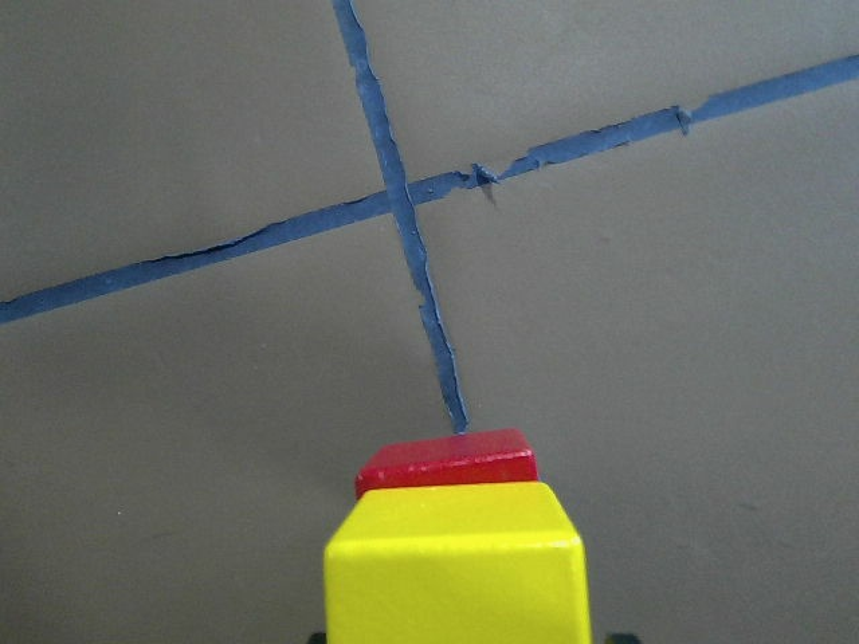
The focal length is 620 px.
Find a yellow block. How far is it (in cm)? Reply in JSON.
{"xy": [451, 564], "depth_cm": 12.0}
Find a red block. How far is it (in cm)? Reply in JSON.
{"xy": [499, 455], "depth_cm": 17.1}
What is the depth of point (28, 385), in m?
0.280
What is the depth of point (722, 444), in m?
0.262
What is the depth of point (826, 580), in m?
0.257
